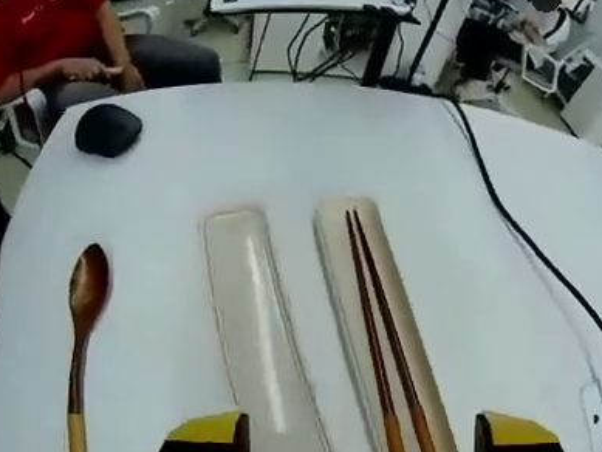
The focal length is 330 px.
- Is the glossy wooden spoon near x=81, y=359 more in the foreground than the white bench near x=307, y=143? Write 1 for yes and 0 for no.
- 1
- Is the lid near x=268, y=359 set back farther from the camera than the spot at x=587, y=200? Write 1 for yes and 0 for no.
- 0
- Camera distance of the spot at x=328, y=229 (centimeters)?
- 27.9 centimeters.
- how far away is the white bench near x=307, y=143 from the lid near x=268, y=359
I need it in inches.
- 9.0 inches.
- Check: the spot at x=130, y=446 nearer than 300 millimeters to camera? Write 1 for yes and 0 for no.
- 1
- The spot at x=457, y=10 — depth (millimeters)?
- 1473 millimeters.
